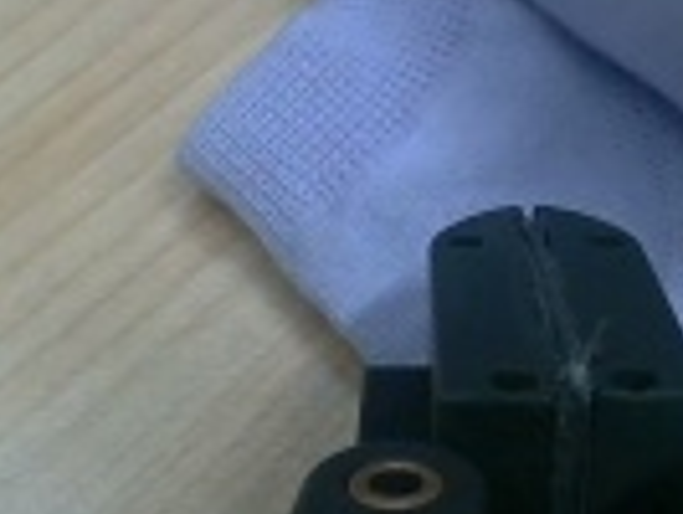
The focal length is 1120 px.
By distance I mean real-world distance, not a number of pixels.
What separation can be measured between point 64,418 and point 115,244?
2.0 cm

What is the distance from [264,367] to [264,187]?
0.063 feet

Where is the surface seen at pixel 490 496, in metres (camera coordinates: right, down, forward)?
(0.010, 0.016, 0.076)

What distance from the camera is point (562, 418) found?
75 mm

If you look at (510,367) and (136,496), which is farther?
(136,496)

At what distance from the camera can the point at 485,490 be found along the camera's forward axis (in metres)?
0.07

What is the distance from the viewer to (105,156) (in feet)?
0.42

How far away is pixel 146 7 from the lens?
13.8 centimetres

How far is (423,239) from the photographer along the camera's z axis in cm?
10.2

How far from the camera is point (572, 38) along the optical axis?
0.377 feet

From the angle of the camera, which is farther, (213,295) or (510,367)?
(213,295)

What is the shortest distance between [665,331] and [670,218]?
26 millimetres

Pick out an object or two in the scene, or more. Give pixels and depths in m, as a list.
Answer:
- lilac sock (541, 95): 0.111 m

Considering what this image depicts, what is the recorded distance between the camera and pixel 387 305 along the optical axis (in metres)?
0.10

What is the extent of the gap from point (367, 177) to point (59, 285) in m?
0.04

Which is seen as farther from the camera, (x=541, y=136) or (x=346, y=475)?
(x=541, y=136)

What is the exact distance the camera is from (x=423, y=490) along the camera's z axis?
70 millimetres

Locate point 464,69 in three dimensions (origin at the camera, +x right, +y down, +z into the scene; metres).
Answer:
(0.013, -0.019, 0.112)
